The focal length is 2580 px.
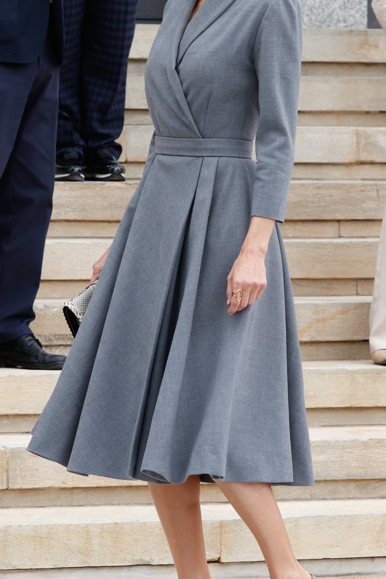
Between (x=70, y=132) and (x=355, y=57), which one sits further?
(x=355, y=57)

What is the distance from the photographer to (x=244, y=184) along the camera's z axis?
631 centimetres

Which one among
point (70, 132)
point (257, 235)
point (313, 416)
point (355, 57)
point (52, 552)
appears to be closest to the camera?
point (257, 235)

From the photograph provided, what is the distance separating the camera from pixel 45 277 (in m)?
10.5

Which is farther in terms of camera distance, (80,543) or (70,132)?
(70,132)

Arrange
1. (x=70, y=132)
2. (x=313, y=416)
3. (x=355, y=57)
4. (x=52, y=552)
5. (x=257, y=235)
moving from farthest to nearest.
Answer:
(x=355, y=57) > (x=70, y=132) > (x=313, y=416) > (x=52, y=552) > (x=257, y=235)

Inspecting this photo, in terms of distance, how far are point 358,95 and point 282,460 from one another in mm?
7036

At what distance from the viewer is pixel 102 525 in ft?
26.3

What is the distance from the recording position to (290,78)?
20.1ft

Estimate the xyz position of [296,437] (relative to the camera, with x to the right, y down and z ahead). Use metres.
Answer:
(0.26, 0.37, 6.38)

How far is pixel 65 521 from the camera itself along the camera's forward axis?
803 cm

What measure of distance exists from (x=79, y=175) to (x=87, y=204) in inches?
8.9

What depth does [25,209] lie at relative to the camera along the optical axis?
31.5 ft

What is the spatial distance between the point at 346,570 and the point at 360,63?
18.4ft

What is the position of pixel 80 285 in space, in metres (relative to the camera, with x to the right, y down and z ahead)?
(-0.46, -0.02, 10.59)

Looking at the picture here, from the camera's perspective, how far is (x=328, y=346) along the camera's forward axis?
1035cm

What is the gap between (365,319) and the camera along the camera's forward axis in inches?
411

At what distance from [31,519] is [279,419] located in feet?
6.82

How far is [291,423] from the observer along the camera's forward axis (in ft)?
20.9

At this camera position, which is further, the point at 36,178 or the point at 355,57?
the point at 355,57

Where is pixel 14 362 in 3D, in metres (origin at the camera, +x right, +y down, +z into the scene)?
(-0.65, 0.27, 9.41)

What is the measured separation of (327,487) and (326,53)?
4.97 m

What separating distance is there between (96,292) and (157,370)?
0.35 m
